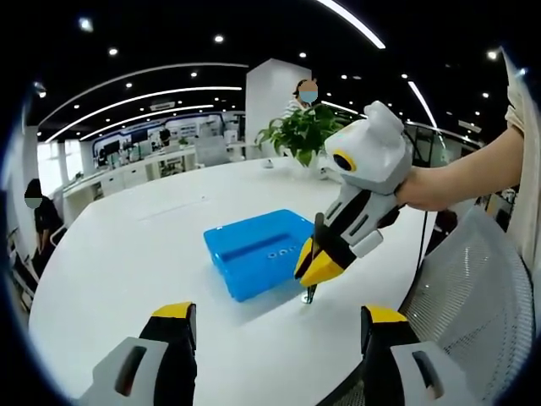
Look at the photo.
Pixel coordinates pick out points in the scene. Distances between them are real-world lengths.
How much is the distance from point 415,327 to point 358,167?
8.8 inches
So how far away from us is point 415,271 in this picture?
9.9 inches
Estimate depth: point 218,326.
7.1 inches
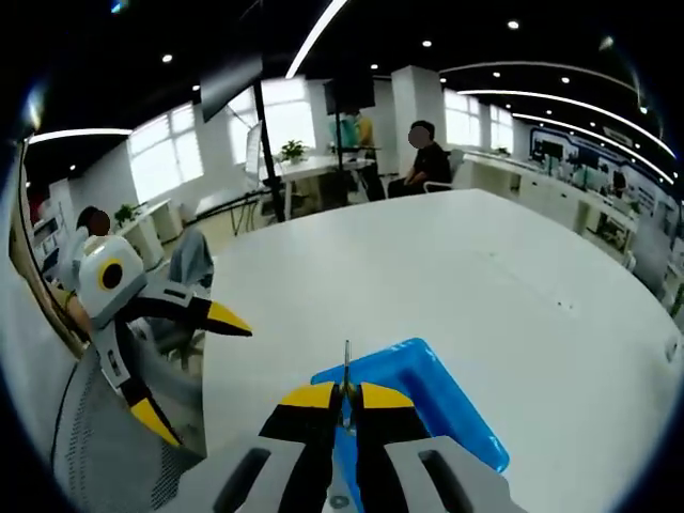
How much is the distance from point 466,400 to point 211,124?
175.5 inches
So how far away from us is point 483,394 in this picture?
7.9 inches
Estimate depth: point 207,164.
122.0 inches
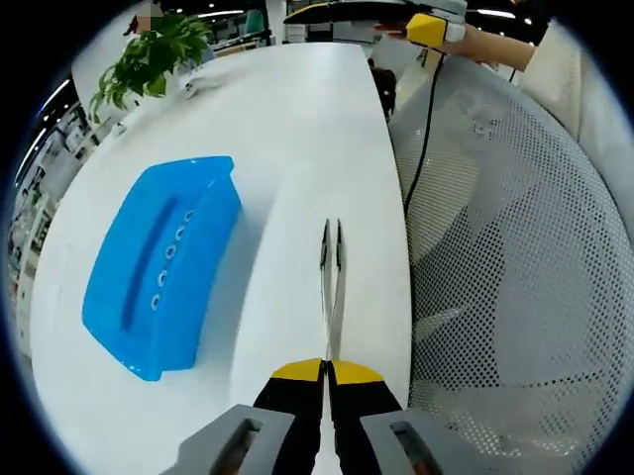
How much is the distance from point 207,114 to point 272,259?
14.4 inches
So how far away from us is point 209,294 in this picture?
5.7 inches
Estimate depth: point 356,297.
5.9 inches
